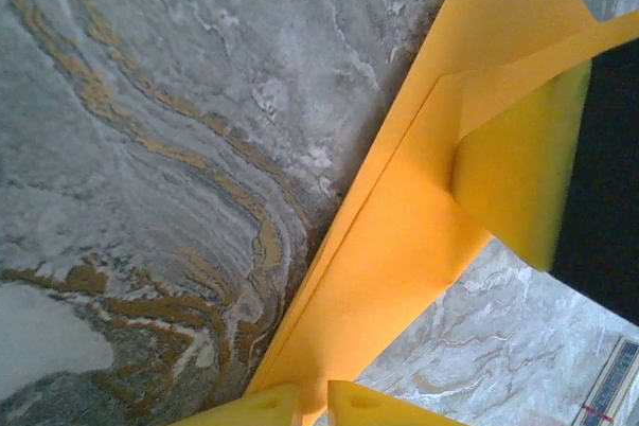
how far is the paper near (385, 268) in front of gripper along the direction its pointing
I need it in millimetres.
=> Around 18 mm.
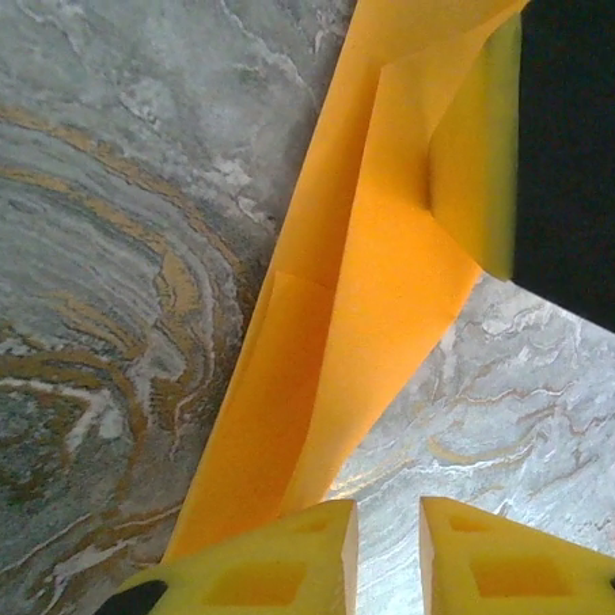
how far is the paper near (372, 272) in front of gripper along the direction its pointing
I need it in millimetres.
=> Around 30 mm.
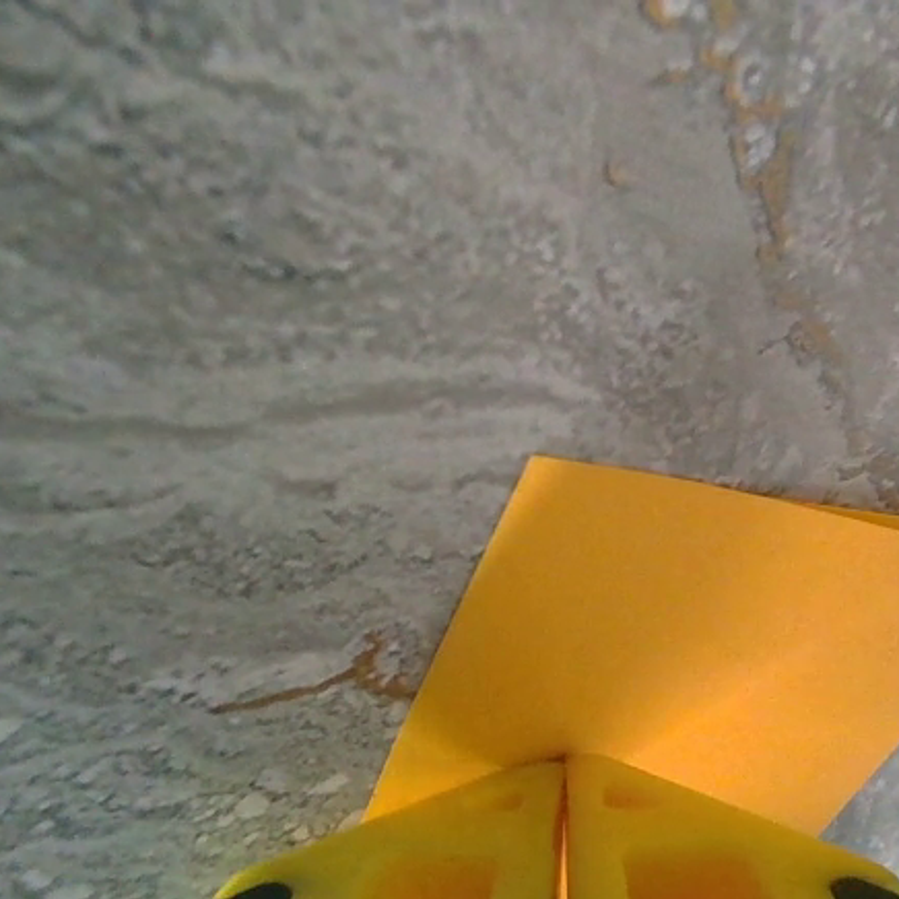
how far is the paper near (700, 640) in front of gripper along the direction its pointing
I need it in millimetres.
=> Around 6 mm.
